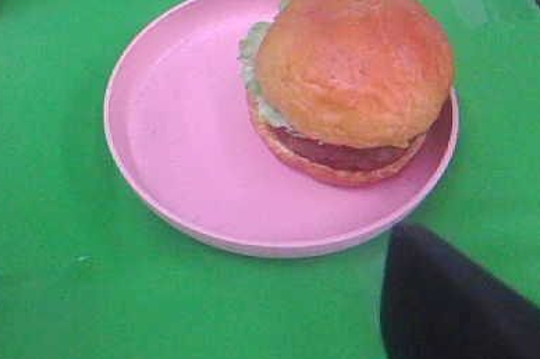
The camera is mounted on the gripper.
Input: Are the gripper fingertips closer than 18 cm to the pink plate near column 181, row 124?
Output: no
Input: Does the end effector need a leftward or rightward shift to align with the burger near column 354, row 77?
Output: The burger near column 354, row 77? right.
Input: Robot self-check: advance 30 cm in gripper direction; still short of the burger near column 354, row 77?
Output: no
